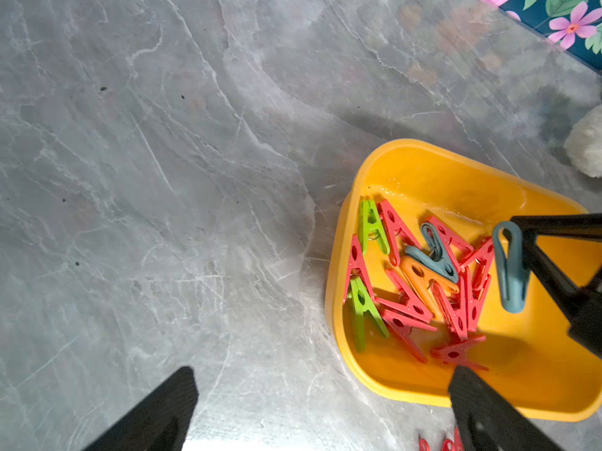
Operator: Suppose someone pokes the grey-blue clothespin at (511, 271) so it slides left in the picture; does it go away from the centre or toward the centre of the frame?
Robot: Toward the centre
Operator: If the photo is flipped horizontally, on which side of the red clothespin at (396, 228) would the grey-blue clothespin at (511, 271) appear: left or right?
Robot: Left
